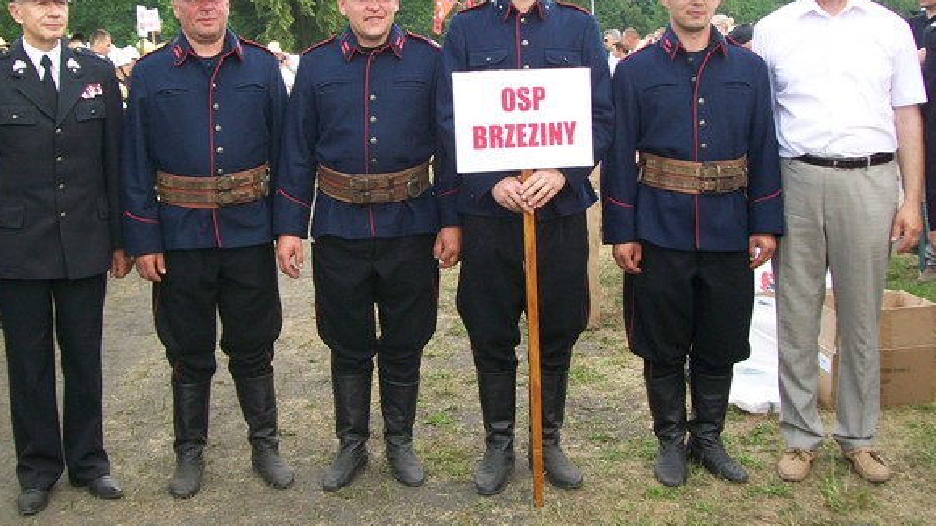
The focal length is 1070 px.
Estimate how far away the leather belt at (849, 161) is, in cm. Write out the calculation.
Opposite edges: (792, 159), (895, 157)
True size ≈ 33.5 cm
Apparent size = √((895 − 792)² + (159 − 157)²) = 103 px
Distance = focal length × true size ÷ apparent size = 1070 × 33.5 ÷ 103 = 348.0 cm
